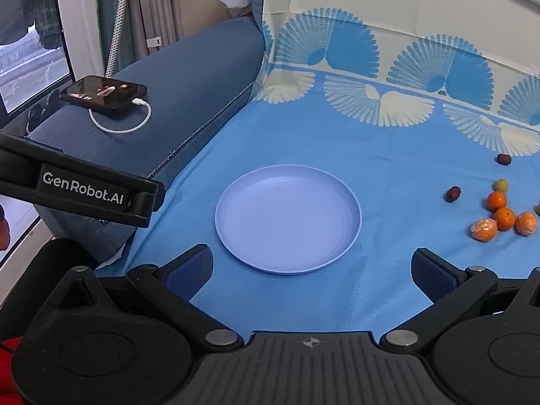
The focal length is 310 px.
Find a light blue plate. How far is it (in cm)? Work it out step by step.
Location: (284, 219)
Edge pixels: (215, 219), (361, 219)
Apparent size = 361 - 215 = 146 px
Real size: about 19.9 cm
Depth = focal length * real size / apparent size = 310 * 19.9 / 146 = 42.3 cm
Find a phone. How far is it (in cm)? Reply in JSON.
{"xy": [97, 93], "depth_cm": 36.8}
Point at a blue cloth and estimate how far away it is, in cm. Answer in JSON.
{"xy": [400, 171], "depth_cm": 52.6}
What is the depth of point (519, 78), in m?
0.612
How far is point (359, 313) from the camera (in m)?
0.318
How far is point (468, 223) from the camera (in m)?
0.428
